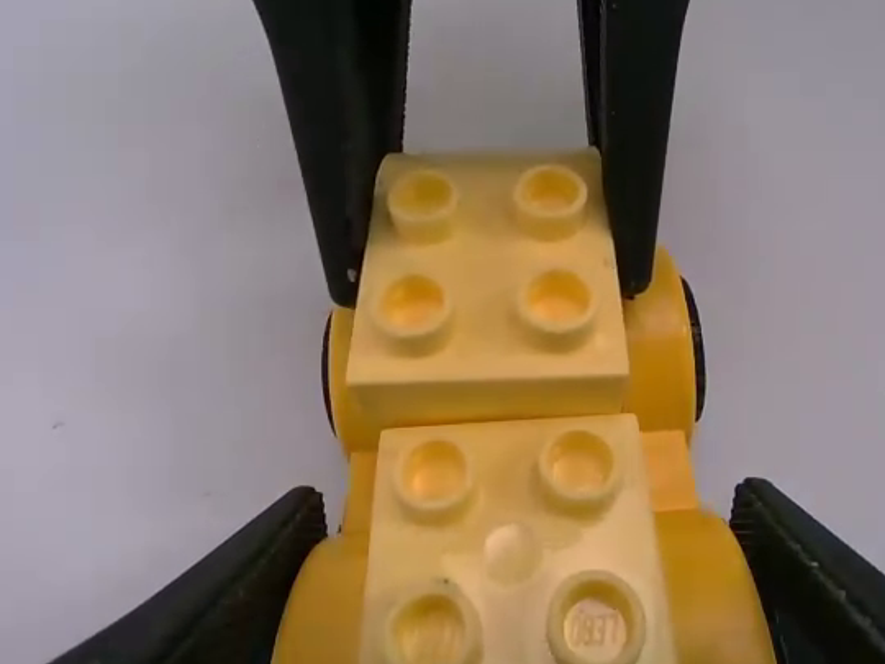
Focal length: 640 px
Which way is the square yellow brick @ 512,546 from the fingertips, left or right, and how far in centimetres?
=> Approximately 0.2 centimeters to the left.
